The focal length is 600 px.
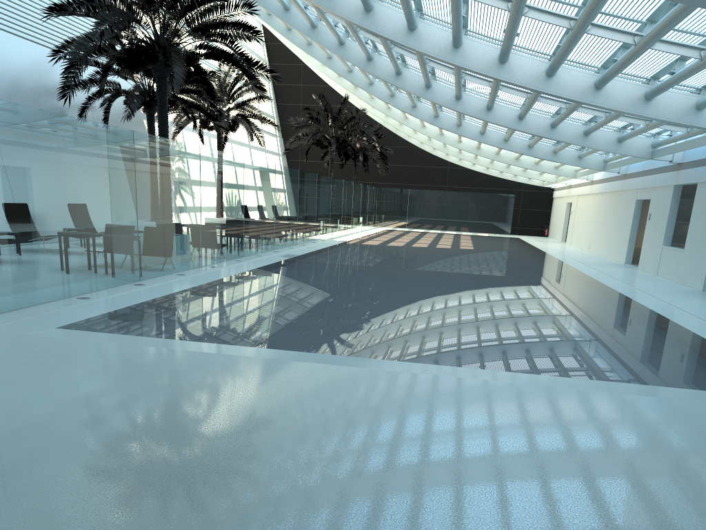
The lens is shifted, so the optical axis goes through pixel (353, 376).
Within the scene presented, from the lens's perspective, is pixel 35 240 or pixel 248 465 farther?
pixel 35 240

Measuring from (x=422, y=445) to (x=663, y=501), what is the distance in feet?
5.18

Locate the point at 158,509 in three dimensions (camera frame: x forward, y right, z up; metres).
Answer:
(3.28, -1.06, -0.72)

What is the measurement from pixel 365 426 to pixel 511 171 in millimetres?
33681

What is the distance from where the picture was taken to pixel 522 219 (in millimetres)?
41490

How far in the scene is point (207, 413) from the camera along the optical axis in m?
4.76

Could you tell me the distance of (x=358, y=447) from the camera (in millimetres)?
4260

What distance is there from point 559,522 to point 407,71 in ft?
56.8

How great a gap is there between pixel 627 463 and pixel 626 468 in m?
0.11

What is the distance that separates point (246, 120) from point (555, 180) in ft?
62.1

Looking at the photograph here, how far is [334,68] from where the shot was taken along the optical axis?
23.6 m

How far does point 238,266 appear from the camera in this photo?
14.7m

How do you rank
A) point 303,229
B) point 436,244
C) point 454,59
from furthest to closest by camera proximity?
point 436,244 → point 303,229 → point 454,59

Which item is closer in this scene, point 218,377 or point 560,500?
point 560,500

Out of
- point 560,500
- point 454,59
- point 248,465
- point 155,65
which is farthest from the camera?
point 155,65

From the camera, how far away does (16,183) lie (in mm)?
7943

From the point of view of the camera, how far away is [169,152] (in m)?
12.0

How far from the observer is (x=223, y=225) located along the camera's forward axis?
15048mm

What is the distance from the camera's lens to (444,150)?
3504cm

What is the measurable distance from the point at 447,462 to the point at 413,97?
20.7 meters

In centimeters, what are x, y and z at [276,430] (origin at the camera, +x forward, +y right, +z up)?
(449, -57, -40)

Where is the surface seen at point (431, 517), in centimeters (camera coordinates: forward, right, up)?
(336, 44, -78)

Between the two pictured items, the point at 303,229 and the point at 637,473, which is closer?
the point at 637,473
